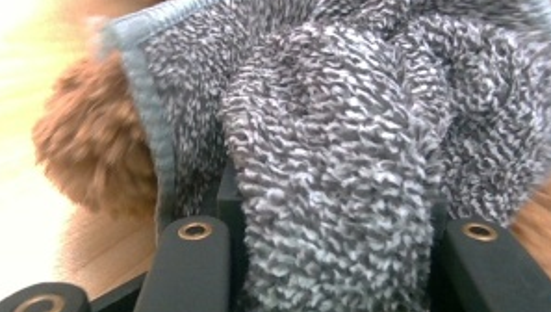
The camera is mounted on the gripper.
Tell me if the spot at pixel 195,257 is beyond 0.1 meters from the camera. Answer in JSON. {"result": false}
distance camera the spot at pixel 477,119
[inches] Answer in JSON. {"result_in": 3.8}
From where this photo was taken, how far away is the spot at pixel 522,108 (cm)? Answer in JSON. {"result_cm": 9.5}
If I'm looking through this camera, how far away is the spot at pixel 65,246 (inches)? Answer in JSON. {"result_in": 5.8}
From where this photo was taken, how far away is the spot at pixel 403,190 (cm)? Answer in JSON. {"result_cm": 7.5}
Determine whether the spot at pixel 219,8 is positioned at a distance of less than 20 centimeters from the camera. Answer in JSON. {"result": true}
